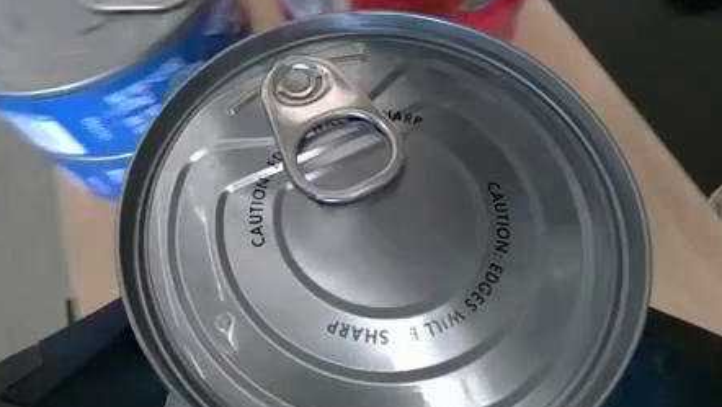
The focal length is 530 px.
How far back from the lens is the spot at column 75, row 23?
Roughly 131mm from the viewpoint.
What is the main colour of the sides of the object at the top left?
Its sides are mainly blue.
At what distance from the camera does the point at column 376, row 205 appear?
The camera is 81mm from the point at column 376, row 205.
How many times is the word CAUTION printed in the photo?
The word CAUTION is printed twice.
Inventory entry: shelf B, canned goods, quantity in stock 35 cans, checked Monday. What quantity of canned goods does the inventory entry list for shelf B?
35 cans
Checking: how far is the silver-lidded tin at column 384, row 237 from my camera right now?
Roughly 80mm.
Need to know the nearer one: the point at column 165, row 303 or the point at column 695, row 28.
Looks like the point at column 165, row 303.
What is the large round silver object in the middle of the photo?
It is a metal can seen from above, with a pull tab on its lid.
